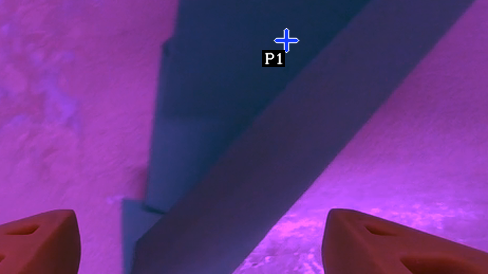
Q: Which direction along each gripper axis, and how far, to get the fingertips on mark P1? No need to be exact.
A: 2 centimetres right, then 3 centimetres up, then 4 centimetres forward.
